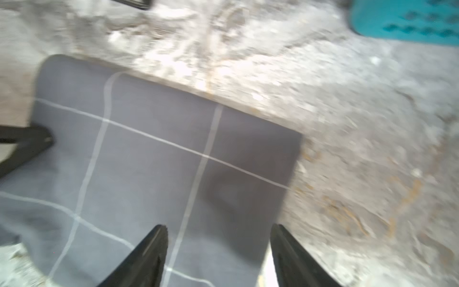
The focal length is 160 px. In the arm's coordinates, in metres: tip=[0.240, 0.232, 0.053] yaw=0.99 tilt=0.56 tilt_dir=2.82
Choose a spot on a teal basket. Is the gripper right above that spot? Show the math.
Teal basket: pixel (410, 20)
Spot straight below the gripper: (232, 210)
Gap right in the picture ≈ 0.119 m
Gap up in the picture ≈ 0.126 m
Picture right, in the arm's axes = (cos(yaw), sin(yaw)) = (cos(0.99), sin(0.99)) = (0.549, 0.836)
Picture up, in the arm's axes = (-sin(yaw), cos(yaw)) = (-0.836, 0.549)
Move = gap right * picture right + gap up * picture up = 0.119 * (0.549, 0.836) + 0.126 * (-0.836, 0.549) = (-0.040, 0.169) m
New position = tip + move = (0.240, 0.232) + (-0.040, 0.169) = (0.200, 0.401) m
Distance to move = sqrt((-0.040)^2 + 0.169^2) = 0.174 m
Lined up (within 0.02 m)? 0.174 >= 0.02, so no
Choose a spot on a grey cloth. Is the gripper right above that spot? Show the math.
Grey cloth: pixel (155, 157)
Spot straight below the gripper: (232, 210)
Gap right in the picture ≈ -0.067 m
Gap up in the picture ≈ 0.041 m
Picture right, in the arm's axes = (cos(yaw), sin(yaw)) = (cos(0.99), sin(0.99)) = (0.549, 0.836)
Picture up, in the arm's axes = (-sin(yaw), cos(yaw)) = (-0.836, 0.549)
Move = gap right * picture right + gap up * picture up = -0.067 * (0.549, 0.836) + 0.041 * (-0.836, 0.549) = (-0.071, -0.034) m
New position = tip + move = (0.240, 0.232) + (-0.071, -0.034) = (0.169, 0.198) m
Distance to move = sqrt((-0.071)^2 + (-0.034)^2) = 0.079 m
Lined up (within 0.02 m)? 0.079 >= 0.02, so no
